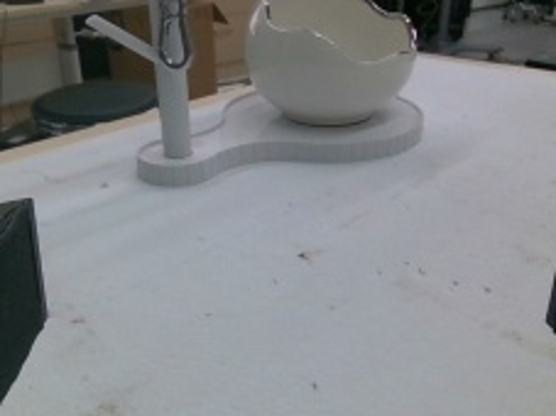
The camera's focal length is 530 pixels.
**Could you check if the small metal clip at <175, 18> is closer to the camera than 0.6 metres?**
Yes

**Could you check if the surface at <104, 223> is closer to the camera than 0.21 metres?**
No

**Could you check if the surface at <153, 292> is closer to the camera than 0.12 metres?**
No

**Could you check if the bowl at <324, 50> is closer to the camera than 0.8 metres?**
Yes

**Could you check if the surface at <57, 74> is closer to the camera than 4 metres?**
Yes

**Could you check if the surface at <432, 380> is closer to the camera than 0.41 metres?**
Yes

